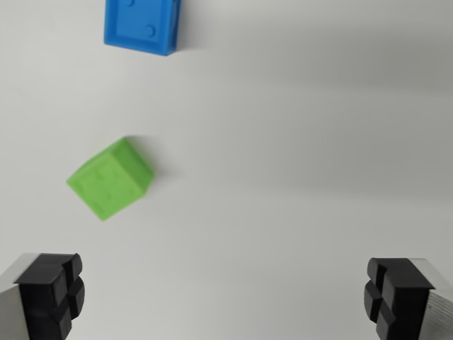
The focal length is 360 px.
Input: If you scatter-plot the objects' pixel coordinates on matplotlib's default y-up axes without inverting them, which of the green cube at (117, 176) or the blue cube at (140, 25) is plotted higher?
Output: the green cube
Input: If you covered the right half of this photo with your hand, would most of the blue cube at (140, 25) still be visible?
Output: yes
